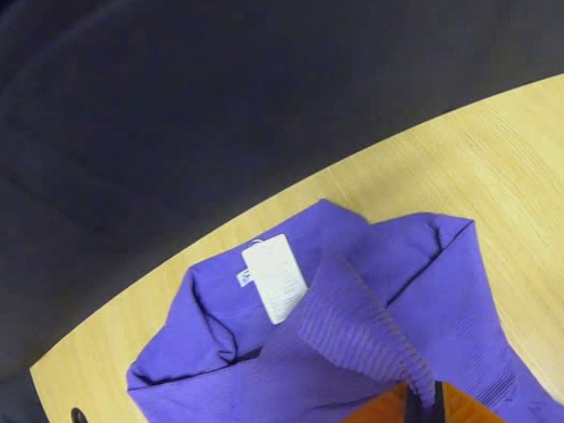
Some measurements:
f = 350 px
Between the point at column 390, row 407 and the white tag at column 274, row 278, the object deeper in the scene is the white tag at column 274, row 278.
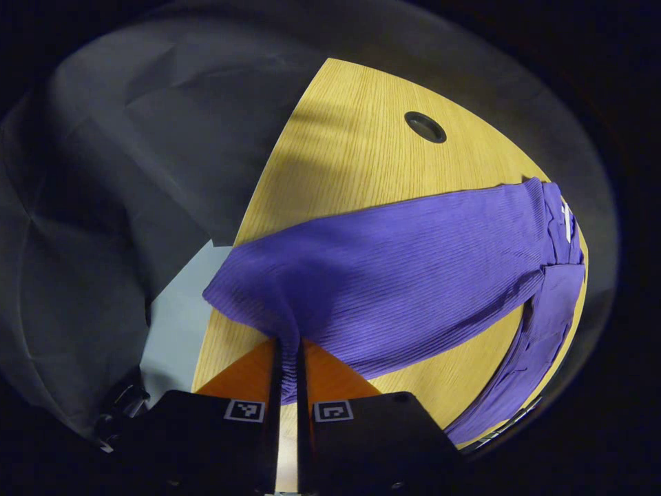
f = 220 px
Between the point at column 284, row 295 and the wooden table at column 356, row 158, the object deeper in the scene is the wooden table at column 356, row 158.
